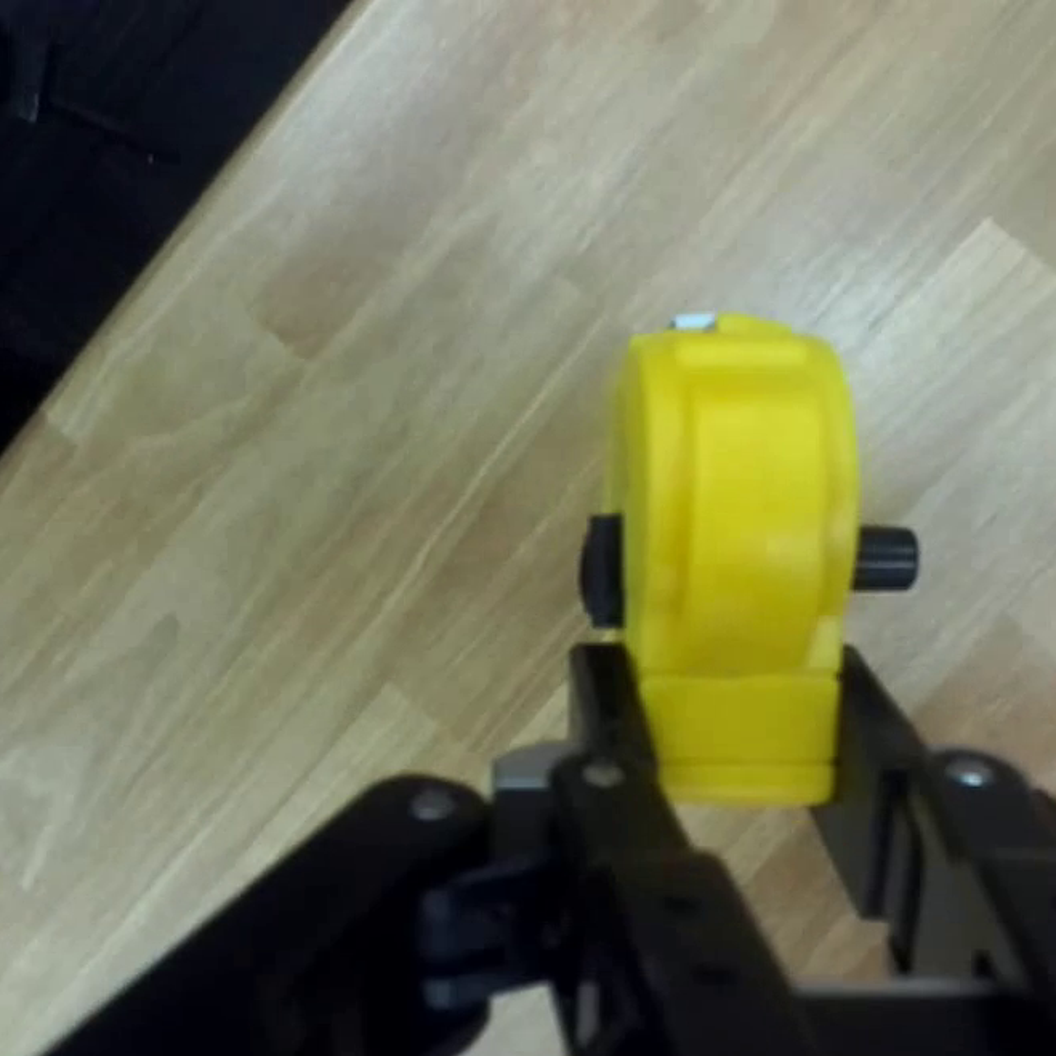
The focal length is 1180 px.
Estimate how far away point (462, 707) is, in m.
0.246
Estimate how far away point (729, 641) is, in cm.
15.1
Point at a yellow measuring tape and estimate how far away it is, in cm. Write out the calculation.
Pixel: (742, 513)
Endpoints: (709, 805), (791, 333)
Span in pixels = √((791 − 709)² + (805 − 333)²) = 479 px
Real span ≈ 6.3 cm
Distance = focal length × real span ÷ span in pixels = 1180 × 6.3 ÷ 479 = 15.5 cm
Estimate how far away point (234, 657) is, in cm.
25.0
